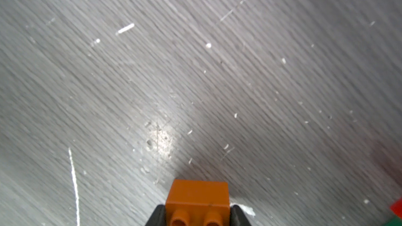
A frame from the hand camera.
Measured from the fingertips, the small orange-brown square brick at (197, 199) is 0.5 in away.
